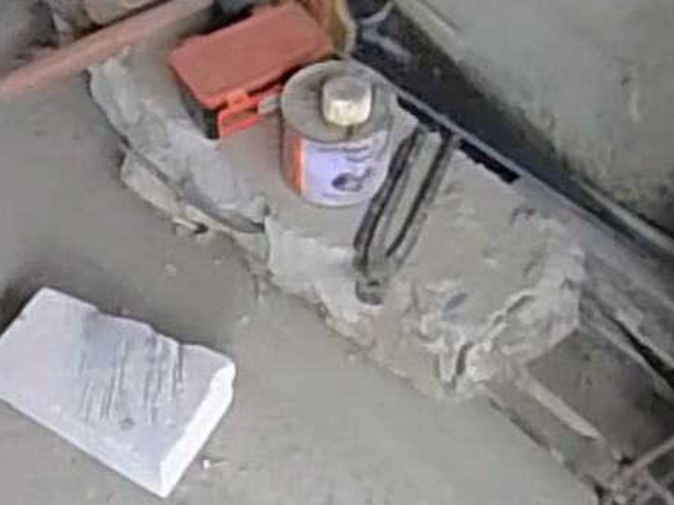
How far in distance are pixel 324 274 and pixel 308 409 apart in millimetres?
126

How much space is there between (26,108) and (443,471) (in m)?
0.596

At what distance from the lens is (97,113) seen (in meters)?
1.230

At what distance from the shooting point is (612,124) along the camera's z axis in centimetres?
110.7

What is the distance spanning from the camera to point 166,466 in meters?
0.983

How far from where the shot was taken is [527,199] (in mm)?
1060

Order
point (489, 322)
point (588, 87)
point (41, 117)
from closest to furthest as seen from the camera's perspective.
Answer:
point (489, 322) < point (588, 87) < point (41, 117)

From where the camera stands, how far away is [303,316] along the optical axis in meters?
1.119

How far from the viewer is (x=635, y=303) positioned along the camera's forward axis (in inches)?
41.72

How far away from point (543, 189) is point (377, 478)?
0.316 metres

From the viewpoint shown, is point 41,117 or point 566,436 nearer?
point 566,436

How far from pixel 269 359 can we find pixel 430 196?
217 mm

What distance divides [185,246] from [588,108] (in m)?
0.407

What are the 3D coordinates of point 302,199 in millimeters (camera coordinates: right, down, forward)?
(-32, -48, 1041)

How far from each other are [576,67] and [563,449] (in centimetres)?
34.1

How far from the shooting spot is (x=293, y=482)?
102.7cm

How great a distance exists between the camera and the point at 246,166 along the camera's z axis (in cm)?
107.5

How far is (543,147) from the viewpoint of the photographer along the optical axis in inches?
45.40

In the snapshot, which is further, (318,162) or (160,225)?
(160,225)

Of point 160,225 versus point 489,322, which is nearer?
point 489,322

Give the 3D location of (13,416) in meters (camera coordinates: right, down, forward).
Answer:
(-0.300, 0.153, 1.032)

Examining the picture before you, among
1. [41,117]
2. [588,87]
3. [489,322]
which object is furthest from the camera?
[41,117]

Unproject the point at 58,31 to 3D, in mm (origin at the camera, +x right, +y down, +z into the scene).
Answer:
(-306, -245, 1228)
